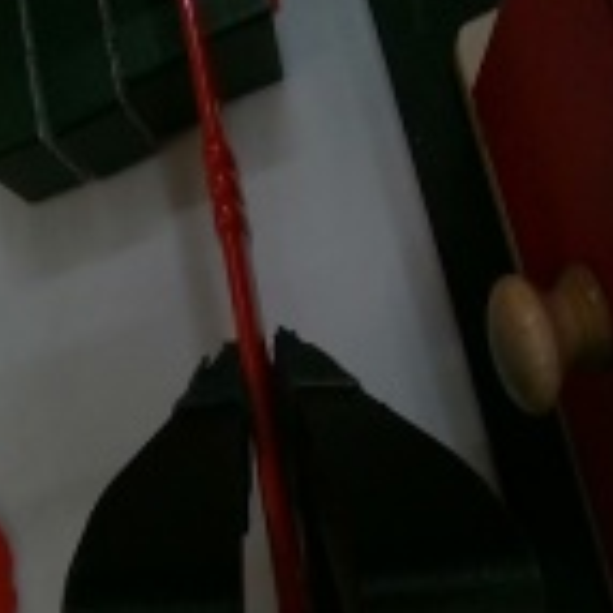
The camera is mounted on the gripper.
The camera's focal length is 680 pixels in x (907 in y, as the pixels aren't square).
camera-to-point at (589, 280) distance - 5.9 inches
camera-to-point at (6, 417) distance - 8.5 inches
camera-to-point at (19, 259) distance - 8.7 inches
camera-to-point at (443, 422) distance - 8.2 inches
camera-to-point at (79, 229) distance - 8.7 inches
camera-to-point at (139, 57) distance - 7.2 inches
viewer distance to the point at (117, 439) - 8.4 inches
